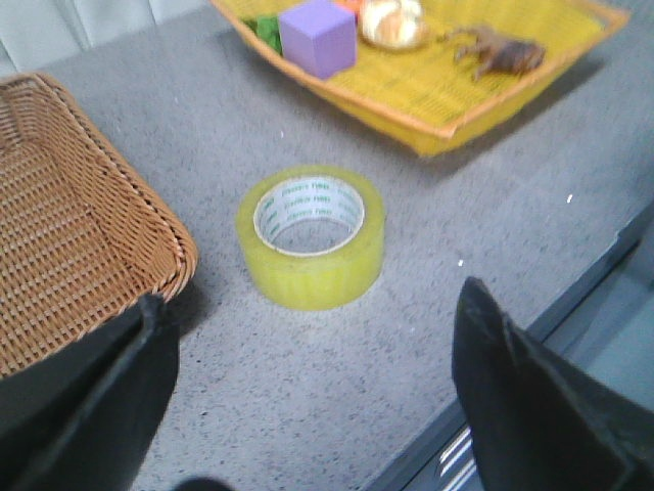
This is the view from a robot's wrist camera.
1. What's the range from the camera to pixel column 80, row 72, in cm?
62.4 cm
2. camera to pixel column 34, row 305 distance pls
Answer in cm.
37.0 cm
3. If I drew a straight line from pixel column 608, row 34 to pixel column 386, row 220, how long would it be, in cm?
29.0 cm
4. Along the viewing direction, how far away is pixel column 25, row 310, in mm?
368 mm
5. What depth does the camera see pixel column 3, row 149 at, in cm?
49.6 cm
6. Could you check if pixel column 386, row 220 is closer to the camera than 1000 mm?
yep
